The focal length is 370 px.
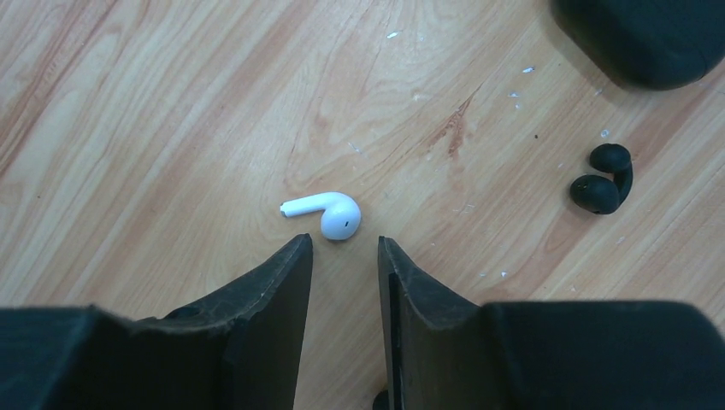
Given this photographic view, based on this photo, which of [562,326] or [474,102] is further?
[474,102]

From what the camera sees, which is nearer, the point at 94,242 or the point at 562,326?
the point at 562,326

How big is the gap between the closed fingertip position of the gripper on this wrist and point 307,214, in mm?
20

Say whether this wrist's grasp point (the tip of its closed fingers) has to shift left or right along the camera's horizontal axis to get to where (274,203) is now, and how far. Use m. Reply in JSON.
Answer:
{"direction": "left", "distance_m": 0.029}

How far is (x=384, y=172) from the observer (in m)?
0.148

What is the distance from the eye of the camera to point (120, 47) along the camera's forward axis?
143 millimetres

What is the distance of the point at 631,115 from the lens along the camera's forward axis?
144 mm

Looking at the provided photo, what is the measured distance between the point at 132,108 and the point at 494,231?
15.5cm

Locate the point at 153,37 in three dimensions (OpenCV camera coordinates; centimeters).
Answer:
(-8.0, -6.5, 14.2)

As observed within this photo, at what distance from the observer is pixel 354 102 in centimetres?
14.4

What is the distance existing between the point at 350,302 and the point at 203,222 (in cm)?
7.0

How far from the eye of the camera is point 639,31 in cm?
12.0

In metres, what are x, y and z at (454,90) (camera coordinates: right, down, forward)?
(0.037, -0.044, 0.143)

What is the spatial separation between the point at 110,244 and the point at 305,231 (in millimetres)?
83

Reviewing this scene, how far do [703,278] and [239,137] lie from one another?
7.89 inches

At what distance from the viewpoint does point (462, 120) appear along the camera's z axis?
5.70 inches

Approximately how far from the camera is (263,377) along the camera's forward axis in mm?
80

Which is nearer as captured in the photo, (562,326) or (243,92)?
(562,326)

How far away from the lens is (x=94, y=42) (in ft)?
0.468

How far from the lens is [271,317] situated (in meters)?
0.087

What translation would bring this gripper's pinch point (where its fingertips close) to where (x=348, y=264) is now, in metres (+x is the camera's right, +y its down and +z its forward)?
(0.002, 0.008, 0.004)

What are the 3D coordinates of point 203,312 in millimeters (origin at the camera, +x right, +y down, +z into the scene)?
(-32, 22, 74)

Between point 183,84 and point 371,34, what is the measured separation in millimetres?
77

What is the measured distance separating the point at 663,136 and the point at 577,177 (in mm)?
37

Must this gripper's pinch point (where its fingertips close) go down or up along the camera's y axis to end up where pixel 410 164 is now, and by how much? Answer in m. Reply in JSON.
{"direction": "up", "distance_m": 0.033}
